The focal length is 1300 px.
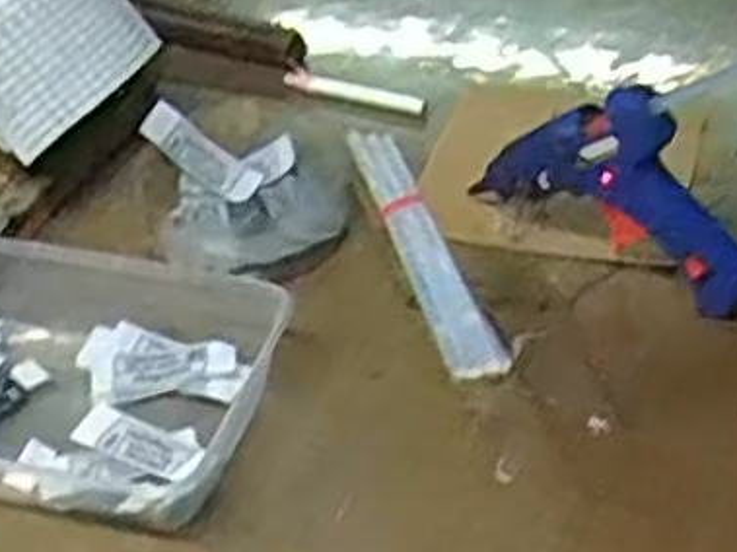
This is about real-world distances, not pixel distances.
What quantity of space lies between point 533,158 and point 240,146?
16.2 cm

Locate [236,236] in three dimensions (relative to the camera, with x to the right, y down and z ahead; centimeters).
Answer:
(-6.2, -1.9, 61.9)

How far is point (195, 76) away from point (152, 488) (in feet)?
1.113

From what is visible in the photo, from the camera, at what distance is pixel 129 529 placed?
497mm

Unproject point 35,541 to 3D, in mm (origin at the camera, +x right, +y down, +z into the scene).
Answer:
(-124, 99, 497)

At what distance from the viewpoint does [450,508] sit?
0.506 m

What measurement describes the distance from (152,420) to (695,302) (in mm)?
235

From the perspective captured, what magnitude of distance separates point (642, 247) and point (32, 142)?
0.289 metres

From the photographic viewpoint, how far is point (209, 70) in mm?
775

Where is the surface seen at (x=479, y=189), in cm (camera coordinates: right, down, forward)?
(5.3, -4.2, 62.2)

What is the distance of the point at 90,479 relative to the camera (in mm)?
513

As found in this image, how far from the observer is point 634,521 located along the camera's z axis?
1.658 ft

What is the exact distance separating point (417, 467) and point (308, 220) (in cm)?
15.0

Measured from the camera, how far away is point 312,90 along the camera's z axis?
0.742 m

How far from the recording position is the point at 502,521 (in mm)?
497

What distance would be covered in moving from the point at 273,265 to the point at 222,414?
0.090m

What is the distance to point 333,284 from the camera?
60.0cm

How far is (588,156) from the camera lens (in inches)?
21.90
